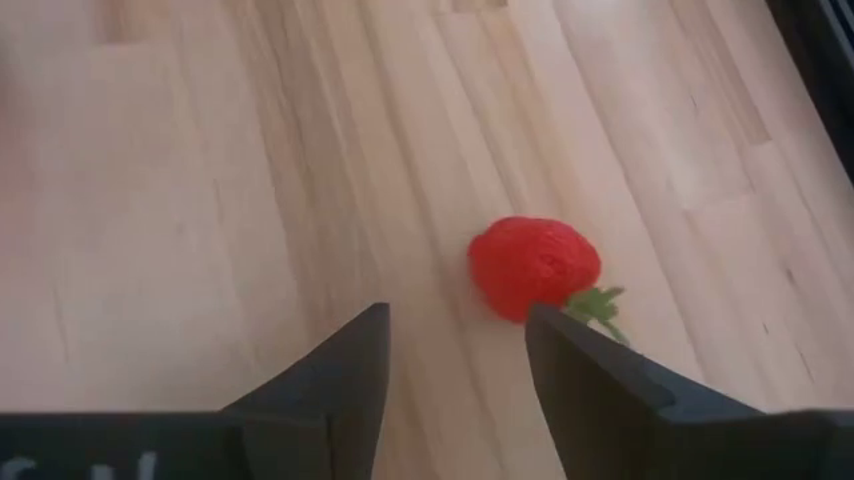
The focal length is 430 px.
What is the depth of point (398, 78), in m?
0.172
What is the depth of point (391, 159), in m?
0.164
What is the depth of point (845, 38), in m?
0.214
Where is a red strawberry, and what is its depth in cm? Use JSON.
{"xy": [530, 267], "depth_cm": 13.8}
